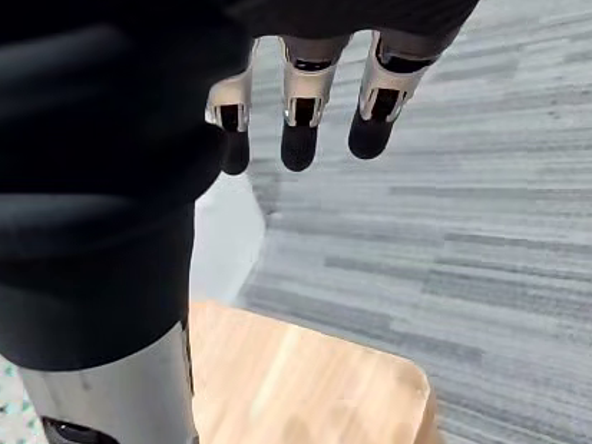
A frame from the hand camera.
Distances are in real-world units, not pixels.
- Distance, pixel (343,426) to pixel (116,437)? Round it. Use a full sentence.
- In the real scene, pixel (343,426) and pixel (116,437) are separated by 19 cm, point to point.
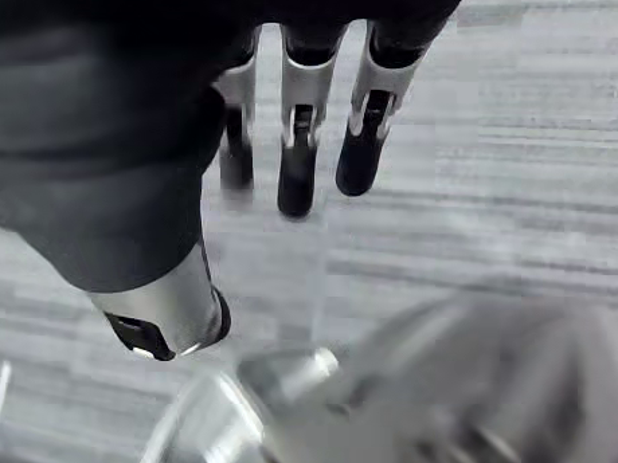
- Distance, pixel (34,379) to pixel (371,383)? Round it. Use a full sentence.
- In the real scene, pixel (34,379) and pixel (371,383) are separated by 60 cm, point to point.
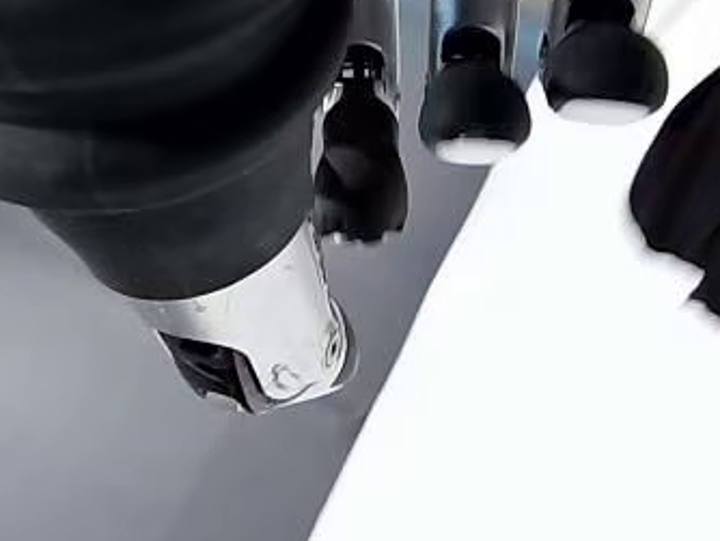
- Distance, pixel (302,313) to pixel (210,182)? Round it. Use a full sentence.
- In the real scene, pixel (302,313) and pixel (210,182) are separated by 4 cm, point to point.
